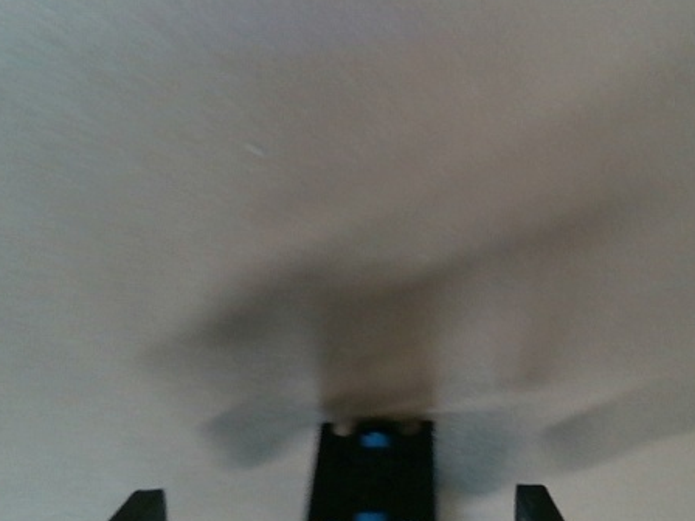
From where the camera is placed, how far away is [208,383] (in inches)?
5.66

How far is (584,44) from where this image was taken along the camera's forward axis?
9.3 cm

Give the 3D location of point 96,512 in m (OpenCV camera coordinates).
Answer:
(-0.074, 0.075, 0.179)

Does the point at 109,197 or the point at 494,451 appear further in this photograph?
the point at 494,451

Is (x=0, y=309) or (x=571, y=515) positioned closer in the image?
(x=0, y=309)

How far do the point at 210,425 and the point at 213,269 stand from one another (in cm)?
5.0

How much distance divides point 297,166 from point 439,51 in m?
0.032

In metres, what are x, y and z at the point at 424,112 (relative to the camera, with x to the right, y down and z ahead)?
(0.013, -0.025, 0.101)

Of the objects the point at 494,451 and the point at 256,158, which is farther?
the point at 494,451

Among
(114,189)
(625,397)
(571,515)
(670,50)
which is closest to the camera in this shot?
(670,50)

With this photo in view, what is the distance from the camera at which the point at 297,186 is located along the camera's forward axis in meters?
0.111

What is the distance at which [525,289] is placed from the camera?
4.78 inches

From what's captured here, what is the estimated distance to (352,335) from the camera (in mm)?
132

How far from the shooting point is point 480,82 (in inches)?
3.85

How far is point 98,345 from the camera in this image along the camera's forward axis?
0.455 feet

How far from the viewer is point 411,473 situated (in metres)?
0.137

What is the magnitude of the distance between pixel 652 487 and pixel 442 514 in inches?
2.30

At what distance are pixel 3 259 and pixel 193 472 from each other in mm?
75

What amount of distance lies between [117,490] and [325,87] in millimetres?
134

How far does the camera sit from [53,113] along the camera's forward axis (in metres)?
0.106

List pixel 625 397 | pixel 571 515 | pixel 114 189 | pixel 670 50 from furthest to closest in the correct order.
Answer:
pixel 571 515, pixel 625 397, pixel 114 189, pixel 670 50

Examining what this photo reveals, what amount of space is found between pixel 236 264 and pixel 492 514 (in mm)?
108

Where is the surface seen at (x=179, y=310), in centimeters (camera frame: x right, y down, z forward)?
(-3.6, 1.1, 13.1)
